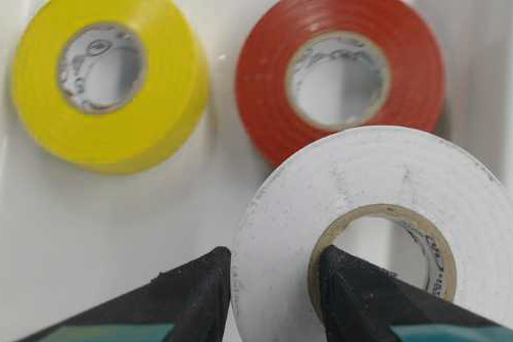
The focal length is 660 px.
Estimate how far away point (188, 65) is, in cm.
24.6
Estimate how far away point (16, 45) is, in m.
0.281
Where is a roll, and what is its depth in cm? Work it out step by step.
Pixel: (376, 173)
Edges: (236, 322), (508, 195)
Span in the image = √((508 - 236)² + (322 - 195)²) = 300 px
Real span ≈ 7.0 cm
Distance from the camera = focal length · real span / span in the image = 660 · 7.0 / 300 = 15.4 cm
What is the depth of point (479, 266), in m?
0.154
